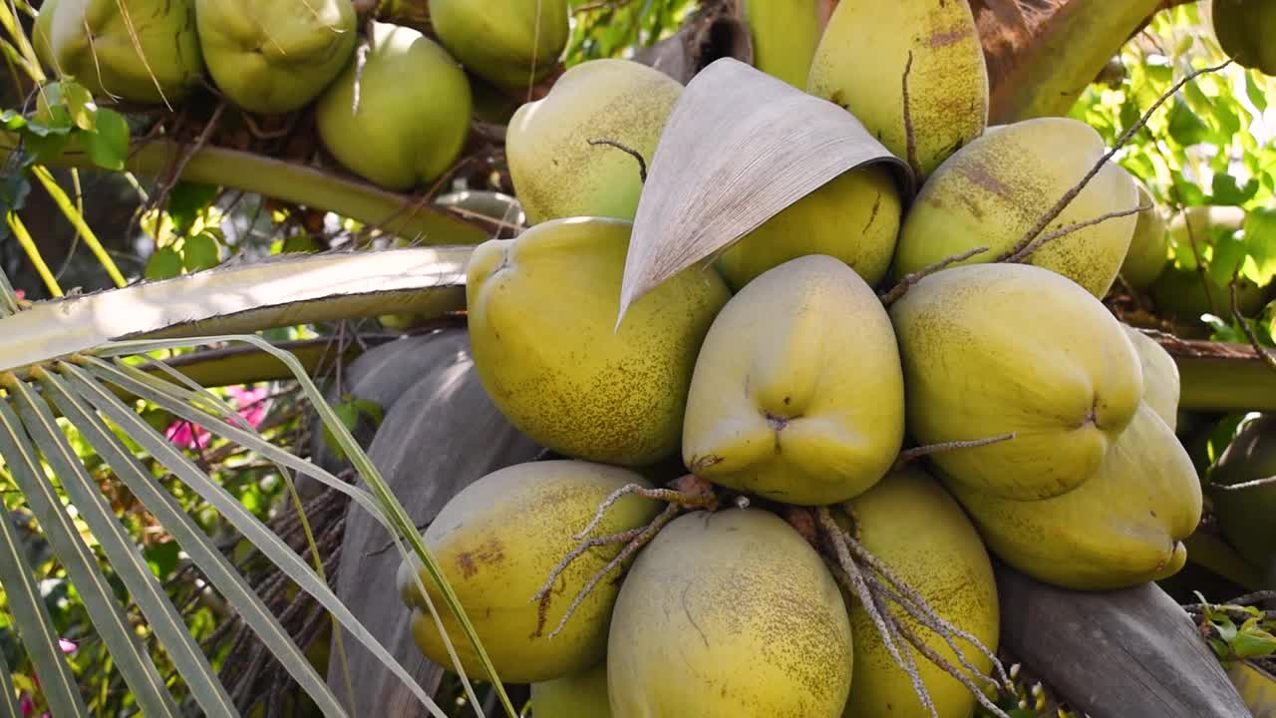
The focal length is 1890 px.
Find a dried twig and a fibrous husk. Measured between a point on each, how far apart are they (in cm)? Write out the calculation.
Dried twig: pixel (1104, 162), depth: about 172.5 cm
Fibrous husk: pixel (738, 168), depth: about 163.5 cm
Gap across the image: about 34.0 cm
Depth gap = 172.5 - 163.5 = 9.0 cm
Total distance = sqrt(gap across the image^2 + depth gap^2) = sqrt(34.0^2 + 9.0^2) = 35.2 cm
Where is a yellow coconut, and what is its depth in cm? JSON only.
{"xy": [519, 562], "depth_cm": 164.0}
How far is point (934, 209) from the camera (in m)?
1.792
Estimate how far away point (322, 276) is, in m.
1.805
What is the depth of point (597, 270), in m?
1.713
